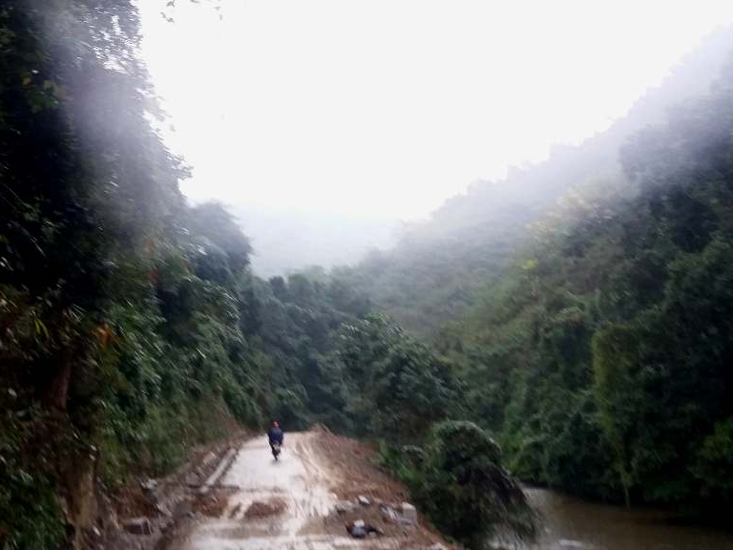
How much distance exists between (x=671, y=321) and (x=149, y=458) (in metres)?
14.9

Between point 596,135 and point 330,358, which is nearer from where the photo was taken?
point 330,358

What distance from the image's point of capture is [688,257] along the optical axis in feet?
71.2

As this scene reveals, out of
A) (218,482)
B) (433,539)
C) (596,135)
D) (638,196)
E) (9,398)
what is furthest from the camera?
(596,135)

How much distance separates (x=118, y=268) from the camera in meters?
7.75

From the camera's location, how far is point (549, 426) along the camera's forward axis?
1218 inches

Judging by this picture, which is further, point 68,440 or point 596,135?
point 596,135

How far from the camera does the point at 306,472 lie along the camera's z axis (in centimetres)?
1759

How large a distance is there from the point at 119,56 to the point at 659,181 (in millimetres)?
21106

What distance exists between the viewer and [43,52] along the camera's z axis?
219 inches

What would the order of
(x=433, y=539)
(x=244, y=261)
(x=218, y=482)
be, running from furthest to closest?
(x=244, y=261)
(x=218, y=482)
(x=433, y=539)

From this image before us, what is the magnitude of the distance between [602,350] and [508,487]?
9.62m

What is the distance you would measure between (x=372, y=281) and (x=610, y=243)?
114 feet

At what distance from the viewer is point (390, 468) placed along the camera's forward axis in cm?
1969

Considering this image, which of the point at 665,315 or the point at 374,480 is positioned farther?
the point at 665,315

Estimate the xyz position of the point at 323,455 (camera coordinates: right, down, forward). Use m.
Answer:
(-1.21, 5.01, 20.92)

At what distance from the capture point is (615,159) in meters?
68.8

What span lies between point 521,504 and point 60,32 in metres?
13.0

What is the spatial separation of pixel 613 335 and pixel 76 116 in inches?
782

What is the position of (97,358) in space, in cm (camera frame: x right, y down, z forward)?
(-285, 89, 790)

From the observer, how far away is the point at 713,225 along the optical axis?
72.7 feet

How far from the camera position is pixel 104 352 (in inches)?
315

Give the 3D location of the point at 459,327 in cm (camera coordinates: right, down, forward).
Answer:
(567, 324, 4672)
